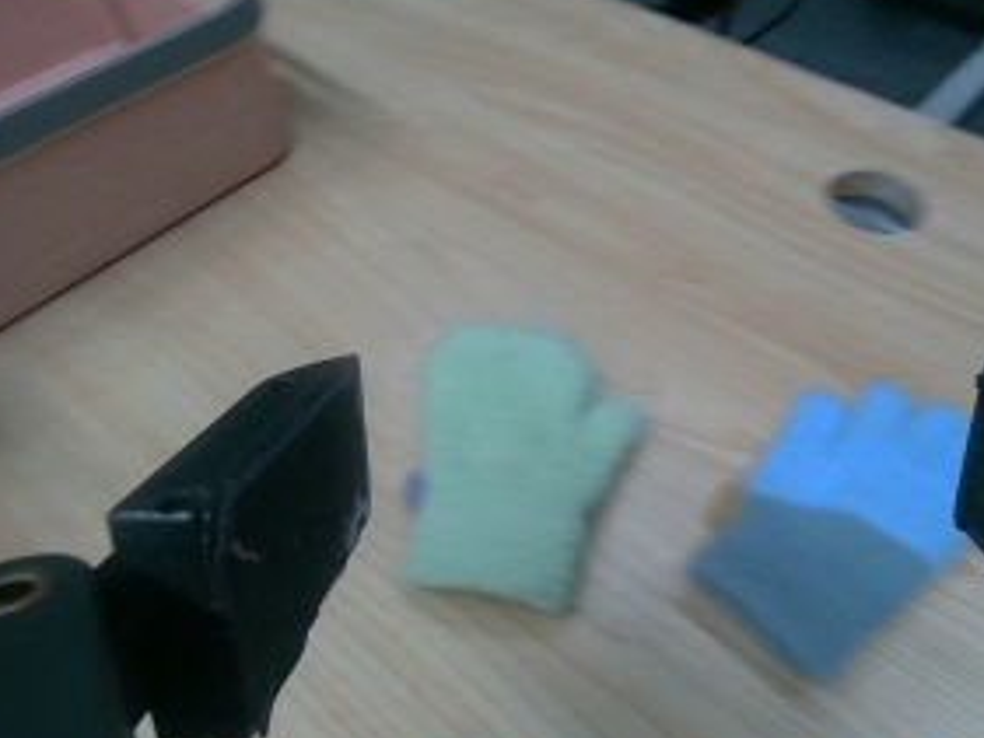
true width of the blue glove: 7.1 centimeters
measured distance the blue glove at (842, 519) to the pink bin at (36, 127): 33.9 centimeters
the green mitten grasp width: 7.3 centimeters
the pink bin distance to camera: 29.4 centimeters
